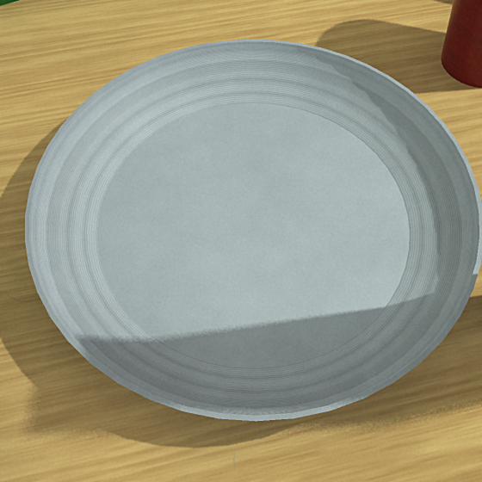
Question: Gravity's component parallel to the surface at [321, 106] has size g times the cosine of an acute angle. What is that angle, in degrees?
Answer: 61

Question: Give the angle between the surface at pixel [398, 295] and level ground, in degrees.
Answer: 28

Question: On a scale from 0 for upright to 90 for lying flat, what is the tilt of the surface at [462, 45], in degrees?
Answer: 7

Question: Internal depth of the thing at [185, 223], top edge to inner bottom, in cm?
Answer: 2.4

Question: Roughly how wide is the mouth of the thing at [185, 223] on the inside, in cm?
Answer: 21.3

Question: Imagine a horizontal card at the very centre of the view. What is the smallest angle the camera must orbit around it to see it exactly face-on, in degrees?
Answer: 31

